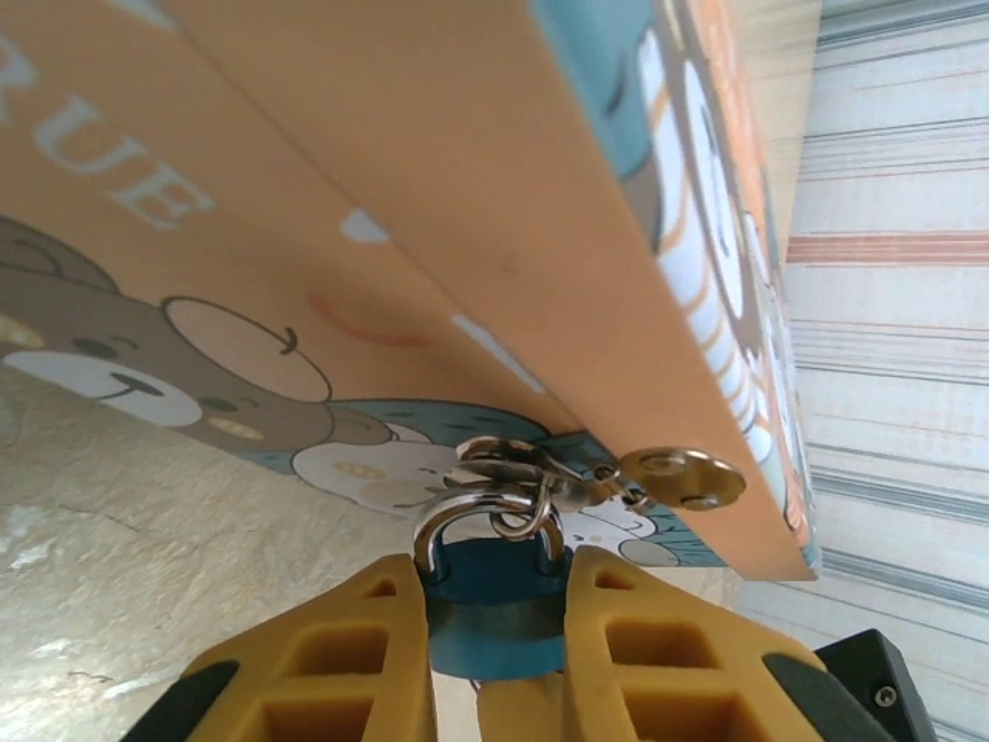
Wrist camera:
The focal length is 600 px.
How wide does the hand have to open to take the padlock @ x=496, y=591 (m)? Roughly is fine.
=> Just about 0.02 m.
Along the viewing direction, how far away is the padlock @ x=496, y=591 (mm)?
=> 81 mm or so.
